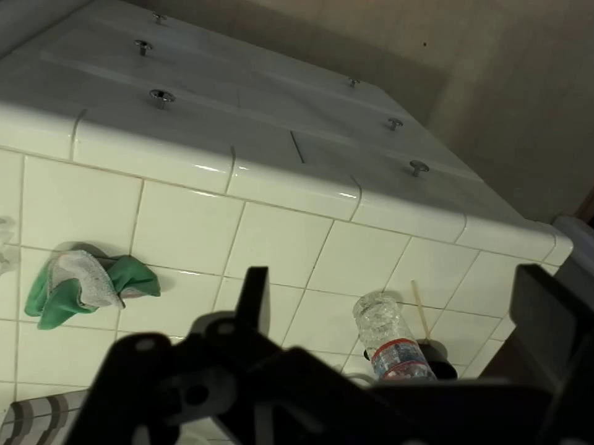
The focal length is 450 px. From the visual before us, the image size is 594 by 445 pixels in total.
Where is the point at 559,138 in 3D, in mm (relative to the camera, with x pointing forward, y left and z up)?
(1473, -864, 276)

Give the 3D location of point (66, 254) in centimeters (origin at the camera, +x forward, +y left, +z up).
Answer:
(48.0, 24.0, -3.3)

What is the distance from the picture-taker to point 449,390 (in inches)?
3.72

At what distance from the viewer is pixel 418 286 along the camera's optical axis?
0.578 metres

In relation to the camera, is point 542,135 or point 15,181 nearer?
point 15,181

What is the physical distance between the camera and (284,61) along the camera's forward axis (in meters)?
1.009

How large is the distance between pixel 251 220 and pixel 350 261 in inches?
5.22

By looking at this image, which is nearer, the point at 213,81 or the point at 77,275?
the point at 77,275

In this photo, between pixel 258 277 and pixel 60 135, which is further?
pixel 60 135

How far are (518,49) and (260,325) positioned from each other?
144.2 centimetres

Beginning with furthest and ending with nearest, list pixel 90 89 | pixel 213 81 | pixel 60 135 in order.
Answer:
pixel 213 81 → pixel 90 89 → pixel 60 135

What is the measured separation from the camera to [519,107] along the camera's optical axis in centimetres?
139.4

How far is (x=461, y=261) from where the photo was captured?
1.860ft

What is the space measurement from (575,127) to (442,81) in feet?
1.696

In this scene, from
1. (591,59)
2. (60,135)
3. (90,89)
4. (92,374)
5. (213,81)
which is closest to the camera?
(60,135)

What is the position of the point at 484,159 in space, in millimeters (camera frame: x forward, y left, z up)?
(1470, -614, 207)

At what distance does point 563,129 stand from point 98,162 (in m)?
1.490

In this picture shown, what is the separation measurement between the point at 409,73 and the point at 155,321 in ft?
3.414

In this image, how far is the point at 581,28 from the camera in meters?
1.295

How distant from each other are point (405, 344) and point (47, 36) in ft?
2.018

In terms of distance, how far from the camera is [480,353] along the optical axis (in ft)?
2.188

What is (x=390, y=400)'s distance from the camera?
3.50 inches

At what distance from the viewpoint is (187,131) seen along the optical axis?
1.605 ft
